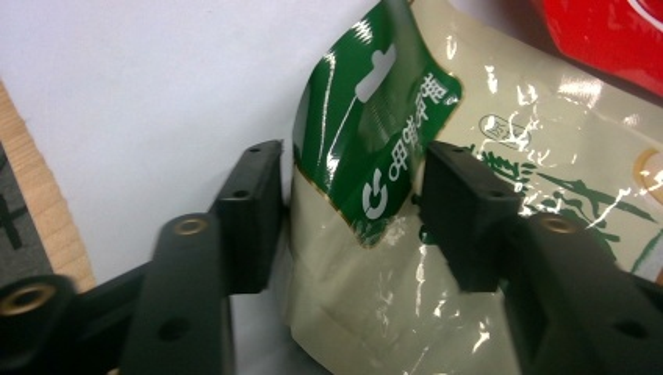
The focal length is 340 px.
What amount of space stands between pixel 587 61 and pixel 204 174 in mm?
135

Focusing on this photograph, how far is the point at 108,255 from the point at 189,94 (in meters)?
0.059

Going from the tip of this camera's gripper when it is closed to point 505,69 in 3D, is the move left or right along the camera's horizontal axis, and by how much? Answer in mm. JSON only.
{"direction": "right", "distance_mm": 52}

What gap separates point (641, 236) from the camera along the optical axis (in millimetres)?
103

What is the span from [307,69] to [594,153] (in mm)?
99

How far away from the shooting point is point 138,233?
10.4 centimetres

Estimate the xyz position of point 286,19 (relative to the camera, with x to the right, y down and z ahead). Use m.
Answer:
(-0.017, -0.065, 0.131)

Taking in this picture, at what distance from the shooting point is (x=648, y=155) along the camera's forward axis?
0.369ft

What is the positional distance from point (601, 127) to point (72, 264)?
179mm

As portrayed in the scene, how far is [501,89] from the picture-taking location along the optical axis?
10.7cm

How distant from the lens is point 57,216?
106 millimetres

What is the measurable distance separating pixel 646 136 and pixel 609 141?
0.014m

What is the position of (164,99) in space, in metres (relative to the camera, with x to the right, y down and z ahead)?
(-0.058, -0.031, 0.119)

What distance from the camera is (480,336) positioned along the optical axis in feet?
0.278

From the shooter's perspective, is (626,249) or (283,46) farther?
(283,46)

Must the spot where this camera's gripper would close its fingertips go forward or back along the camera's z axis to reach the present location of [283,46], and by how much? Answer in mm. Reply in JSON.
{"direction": "forward", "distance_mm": 20}

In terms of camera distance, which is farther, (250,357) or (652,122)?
(652,122)

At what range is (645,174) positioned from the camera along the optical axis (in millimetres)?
111

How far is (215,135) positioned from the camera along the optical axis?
11.5 cm

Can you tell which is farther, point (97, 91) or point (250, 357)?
point (97, 91)

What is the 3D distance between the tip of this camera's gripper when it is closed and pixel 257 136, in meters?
0.033

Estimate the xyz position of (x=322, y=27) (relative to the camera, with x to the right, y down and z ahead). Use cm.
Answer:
(-0.3, -6.2, 13.1)

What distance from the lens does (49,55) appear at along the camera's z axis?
0.123 m

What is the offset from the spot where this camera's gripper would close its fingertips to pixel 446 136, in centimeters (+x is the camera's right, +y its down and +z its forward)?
(3.0, -1.1, -0.5)
